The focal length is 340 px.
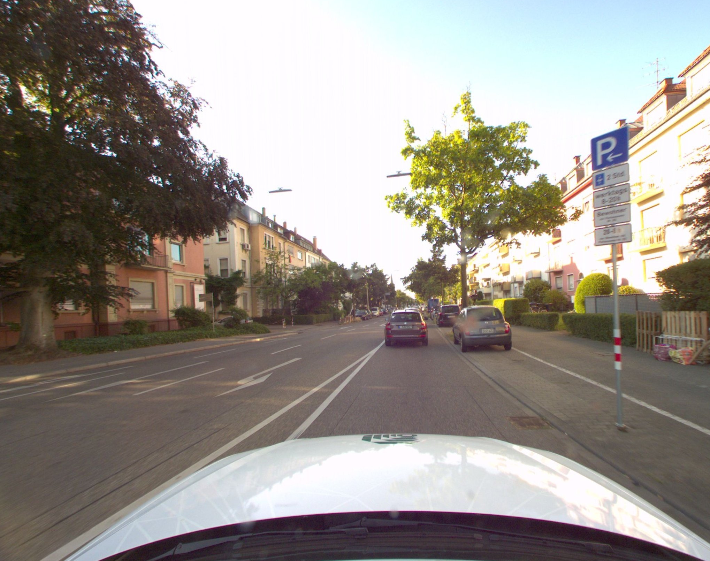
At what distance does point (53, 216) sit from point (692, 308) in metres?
18.3

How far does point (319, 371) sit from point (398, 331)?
196 inches

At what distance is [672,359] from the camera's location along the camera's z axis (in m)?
7.17

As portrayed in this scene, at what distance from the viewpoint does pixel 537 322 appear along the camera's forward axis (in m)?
17.9

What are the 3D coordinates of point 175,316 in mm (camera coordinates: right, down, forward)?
(-12217, 2539, 24343)

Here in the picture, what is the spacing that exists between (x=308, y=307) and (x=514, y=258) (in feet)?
93.2

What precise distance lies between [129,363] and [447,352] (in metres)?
12.0

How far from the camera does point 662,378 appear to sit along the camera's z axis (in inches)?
222

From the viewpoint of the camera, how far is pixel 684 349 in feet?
22.9

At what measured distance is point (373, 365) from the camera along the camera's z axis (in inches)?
350

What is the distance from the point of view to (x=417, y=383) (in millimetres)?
6763

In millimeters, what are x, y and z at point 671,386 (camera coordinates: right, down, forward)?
(5370, 1754, 5138)

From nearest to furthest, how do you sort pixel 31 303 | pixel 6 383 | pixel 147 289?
pixel 6 383 → pixel 31 303 → pixel 147 289

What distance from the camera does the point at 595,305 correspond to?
13062mm

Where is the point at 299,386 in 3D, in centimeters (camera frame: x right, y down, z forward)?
(-109, 211, 675)

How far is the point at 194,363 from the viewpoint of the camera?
1148 centimetres

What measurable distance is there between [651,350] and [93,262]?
75.3ft

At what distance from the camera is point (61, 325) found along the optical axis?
774 inches

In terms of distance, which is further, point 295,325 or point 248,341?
point 295,325

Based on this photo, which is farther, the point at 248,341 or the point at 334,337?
the point at 248,341

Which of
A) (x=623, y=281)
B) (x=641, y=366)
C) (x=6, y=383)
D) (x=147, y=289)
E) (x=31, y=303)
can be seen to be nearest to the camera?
(x=641, y=366)

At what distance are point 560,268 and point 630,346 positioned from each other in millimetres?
24061

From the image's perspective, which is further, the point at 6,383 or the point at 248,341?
the point at 248,341
